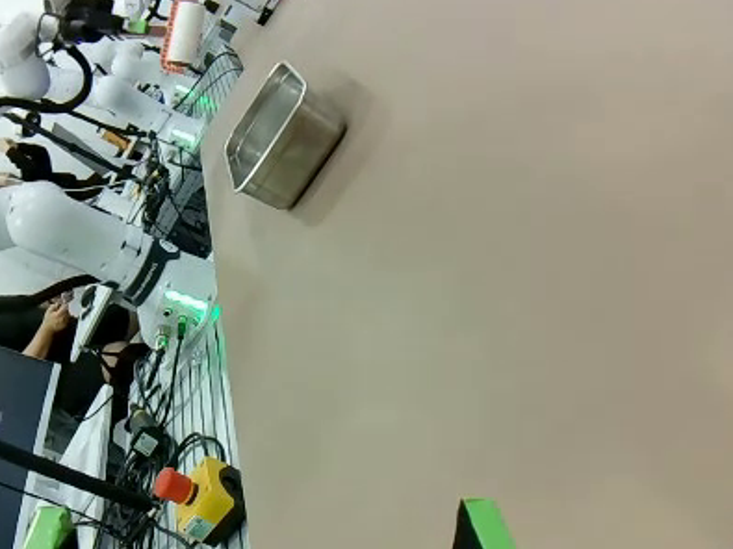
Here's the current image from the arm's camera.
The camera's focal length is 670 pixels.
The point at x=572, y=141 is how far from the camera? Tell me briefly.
Somewhere near 35.8 centimetres.
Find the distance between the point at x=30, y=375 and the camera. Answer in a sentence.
I'd say 134.7 centimetres.
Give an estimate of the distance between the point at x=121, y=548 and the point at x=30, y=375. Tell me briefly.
approx 56.4 centimetres
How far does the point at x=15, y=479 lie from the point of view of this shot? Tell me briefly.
Close to 109.6 centimetres.
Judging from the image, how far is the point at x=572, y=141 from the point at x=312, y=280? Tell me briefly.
approx 25.6 centimetres
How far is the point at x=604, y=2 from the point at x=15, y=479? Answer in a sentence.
The distance is about 120.6 centimetres.
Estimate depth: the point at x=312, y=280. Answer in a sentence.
I'd say 54.3 centimetres.
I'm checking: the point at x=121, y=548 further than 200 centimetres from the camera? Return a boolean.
False
